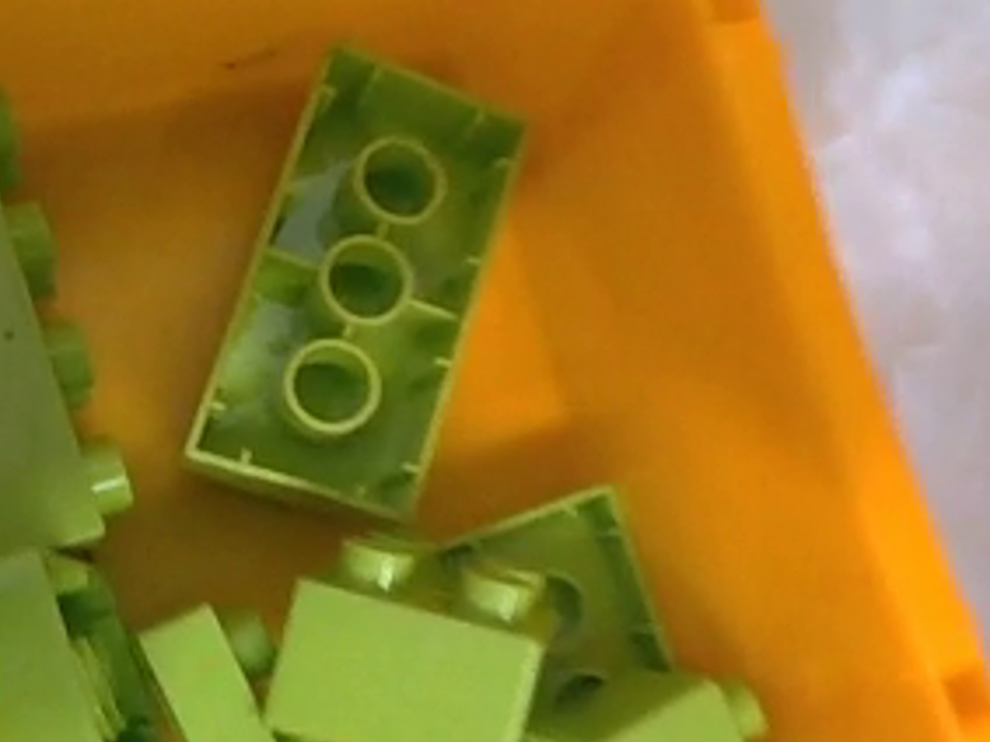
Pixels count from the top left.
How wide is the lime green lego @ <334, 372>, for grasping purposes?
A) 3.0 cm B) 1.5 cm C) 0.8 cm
A
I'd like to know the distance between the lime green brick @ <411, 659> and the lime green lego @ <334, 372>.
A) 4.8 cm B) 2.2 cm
A
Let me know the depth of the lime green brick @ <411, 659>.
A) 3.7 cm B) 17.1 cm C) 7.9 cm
B
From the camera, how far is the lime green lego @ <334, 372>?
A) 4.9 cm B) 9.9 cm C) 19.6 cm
C
